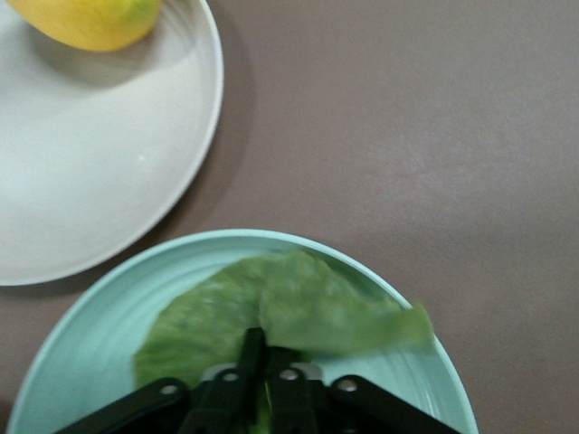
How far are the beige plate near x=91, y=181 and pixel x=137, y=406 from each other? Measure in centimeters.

About 12.5 cm.

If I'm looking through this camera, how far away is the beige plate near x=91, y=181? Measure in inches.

7.2 in from the camera.

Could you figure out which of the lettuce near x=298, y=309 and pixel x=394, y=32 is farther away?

Pixel x=394, y=32, by depth.

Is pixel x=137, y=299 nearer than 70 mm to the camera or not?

Nope

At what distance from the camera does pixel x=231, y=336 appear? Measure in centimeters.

Pixel x=231, y=336 sits about 15.2 cm away.

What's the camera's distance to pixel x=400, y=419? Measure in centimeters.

Pixel x=400, y=419 sits about 9.4 cm away.

